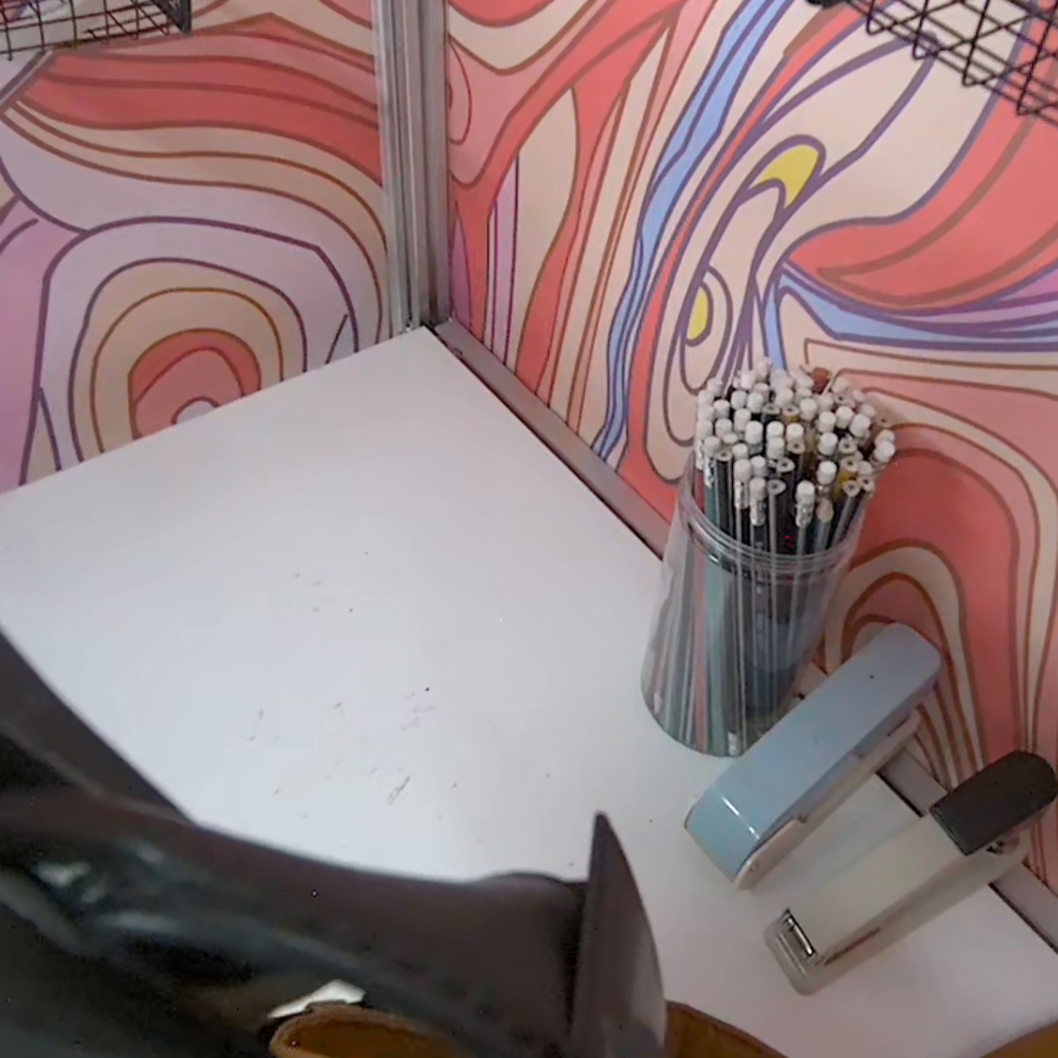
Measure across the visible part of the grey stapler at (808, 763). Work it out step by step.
Physical span: about 15.1 cm
Edges: (710, 855), (931, 648)
Span in the image = sqrt((931 - 710)^2 + (855 - 648)^2) = 303 px
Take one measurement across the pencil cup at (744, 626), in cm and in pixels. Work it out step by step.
Physical span: about 7.9 cm
Edges: (658, 610), (817, 641)
Span in the image = sqrt((817 - 658)^2 + (641 - 610)^2) = 162 px
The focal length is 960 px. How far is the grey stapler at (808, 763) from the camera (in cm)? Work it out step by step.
Depth = focal length * physical span / span in the image = 960 * 15.1 / 303 = 47.8 cm
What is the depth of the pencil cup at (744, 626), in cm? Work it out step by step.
Depth = focal length * physical span / span in the image = 960 * 7.9 / 162 = 46.8 cm
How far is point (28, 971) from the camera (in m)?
0.07
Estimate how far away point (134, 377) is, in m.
0.67
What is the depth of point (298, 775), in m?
0.49
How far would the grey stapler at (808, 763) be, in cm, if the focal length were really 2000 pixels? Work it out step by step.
Depth = focal length * physical span / span in the image = 2000 * 15.1 / 303 = 99.7 cm
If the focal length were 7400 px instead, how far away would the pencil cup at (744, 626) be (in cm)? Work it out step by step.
Depth = focal length * physical span / span in the image = 7400 * 7.9 / 162 = 360.9 cm
